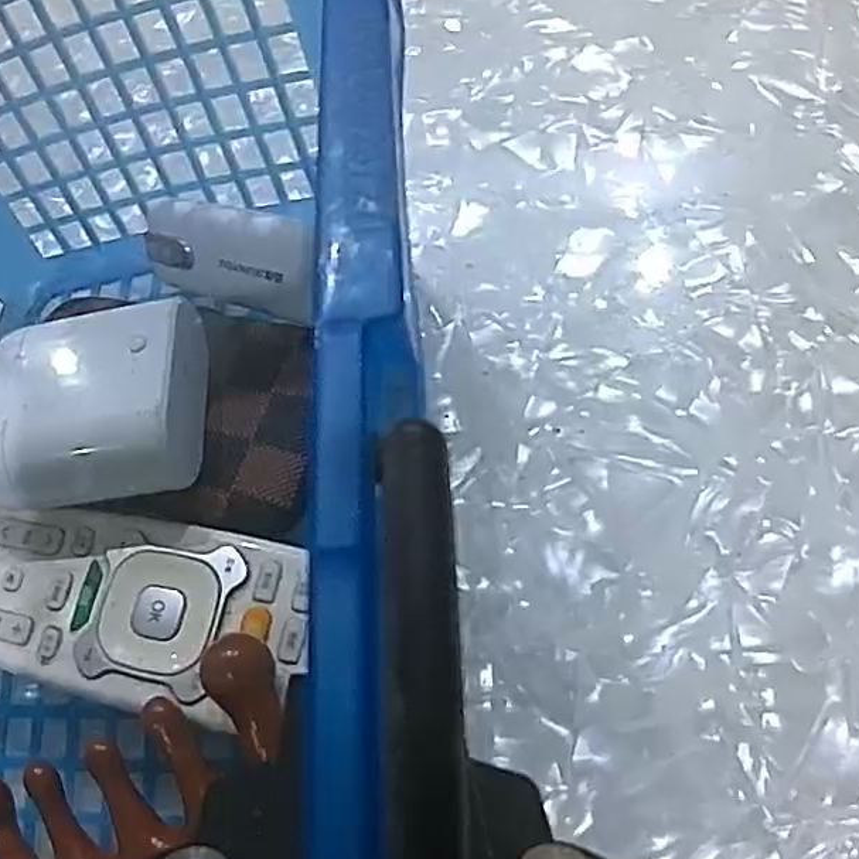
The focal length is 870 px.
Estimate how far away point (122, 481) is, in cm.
19.7
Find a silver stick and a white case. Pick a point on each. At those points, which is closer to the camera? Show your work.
Silver stick: pixel (232, 252), depth ≈ 22.5 cm
White case: pixel (91, 422), depth ≈ 19.1 cm
Comparison: 19.1 < 22.5
Closer to the camera: white case
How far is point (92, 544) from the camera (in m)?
0.200
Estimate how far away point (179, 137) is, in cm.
24.8
